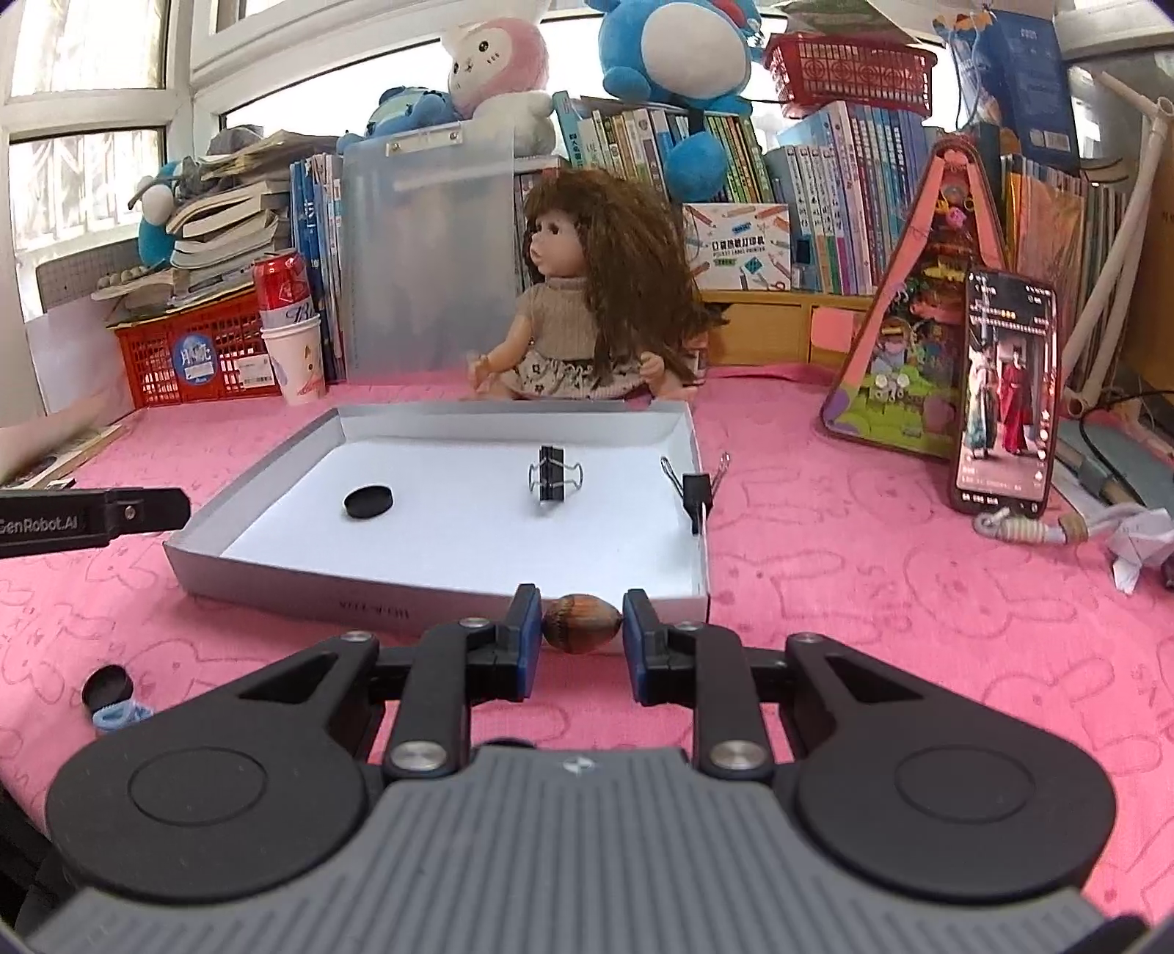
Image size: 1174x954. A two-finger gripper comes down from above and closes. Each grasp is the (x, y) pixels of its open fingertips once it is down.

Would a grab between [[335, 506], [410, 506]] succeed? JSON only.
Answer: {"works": true}

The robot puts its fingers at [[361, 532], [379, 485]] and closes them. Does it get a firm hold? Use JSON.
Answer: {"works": true}

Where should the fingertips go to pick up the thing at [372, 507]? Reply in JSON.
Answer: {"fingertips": [[332, 517], [409, 497]]}

